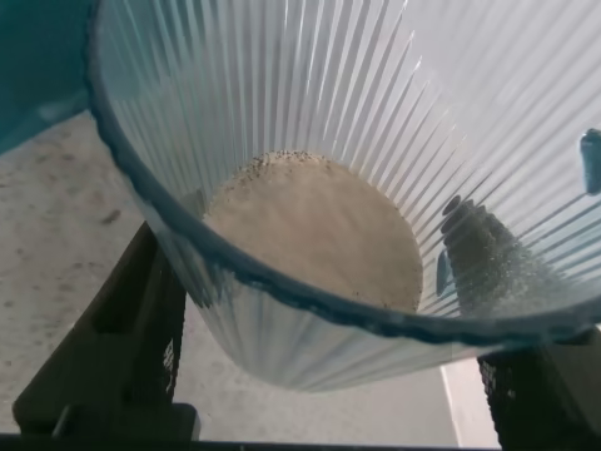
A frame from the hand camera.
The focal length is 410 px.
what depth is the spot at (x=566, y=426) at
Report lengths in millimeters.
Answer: approx. 70 mm
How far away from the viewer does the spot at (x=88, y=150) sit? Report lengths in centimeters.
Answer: approx. 18.9 cm
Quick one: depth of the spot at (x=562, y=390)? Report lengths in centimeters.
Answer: approx. 7.2 cm
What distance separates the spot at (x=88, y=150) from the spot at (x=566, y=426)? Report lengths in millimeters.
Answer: approx. 201 mm
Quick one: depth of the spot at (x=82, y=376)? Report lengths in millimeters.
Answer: approx. 66 mm
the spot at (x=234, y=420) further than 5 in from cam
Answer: yep
